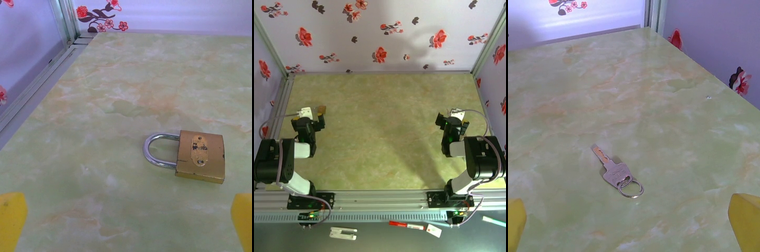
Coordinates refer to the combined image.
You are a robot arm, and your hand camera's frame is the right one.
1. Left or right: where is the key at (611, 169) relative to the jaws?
left
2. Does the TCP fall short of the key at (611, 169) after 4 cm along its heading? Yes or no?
yes
